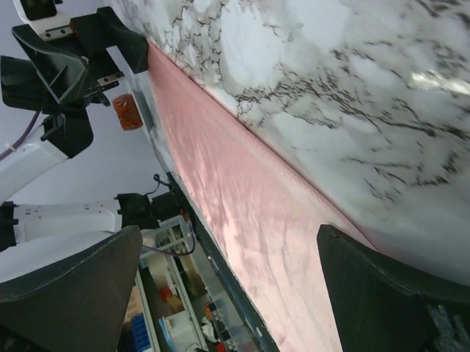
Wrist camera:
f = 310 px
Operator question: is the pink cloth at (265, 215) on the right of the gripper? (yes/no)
yes
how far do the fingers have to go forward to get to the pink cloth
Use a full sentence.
The forward offset of the pink cloth from the gripper's fingertips along the gripper's pointing direction is 0.050 m.
